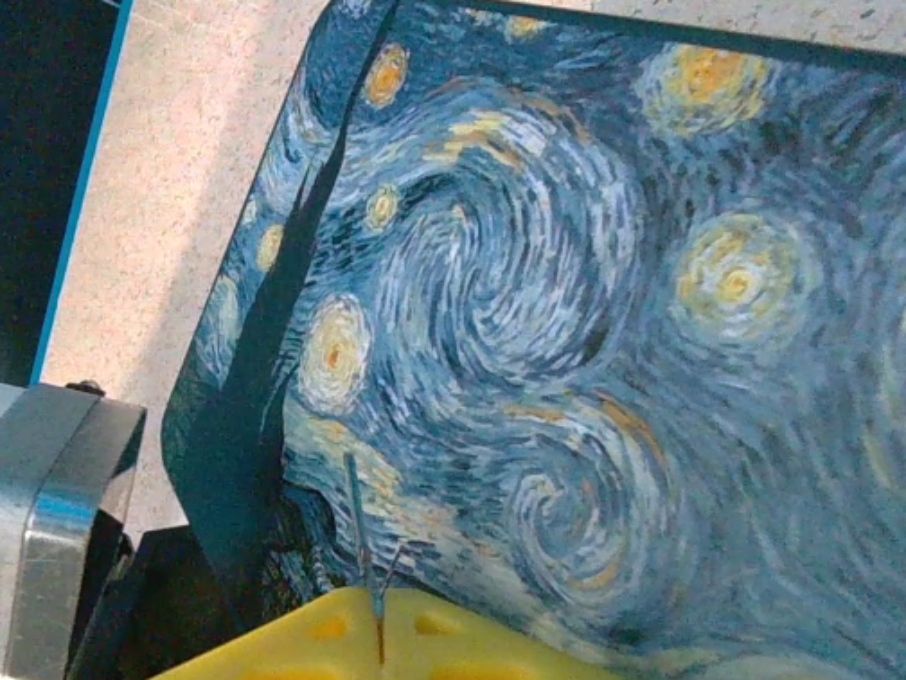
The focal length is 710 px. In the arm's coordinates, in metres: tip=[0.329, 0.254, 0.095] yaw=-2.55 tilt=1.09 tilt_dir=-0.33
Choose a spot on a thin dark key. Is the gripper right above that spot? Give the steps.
Thin dark key: at (362, 529)
Spot straight below the gripper: (447, 624)
Error right in the picture ≈ -0.019 m
Error up in the picture ≈ 0.014 m
Picture right, in the arm's axes = (cos(yaw), sin(yaw)) = (cos(-2.55), sin(-2.55)) = (-0.830, -0.558)
Picture up, in the arm's axes = (-sin(yaw), cos(yaw)) = (0.558, -0.830)
Move = error right × picture right + error up × picture up = -0.019 × (-0.830, -0.558) + 0.014 × (0.558, -0.830) = (0.024, -0.001) m
Target = tip + move = (0.329, 0.254) + (0.024, -0.001) = (0.353, 0.253) m
Distance to move = √(0.024² + (-0.001)²) = 0.024 m
Lined up (within 0.02 m)? 0.024 ≥ 0.02, so no
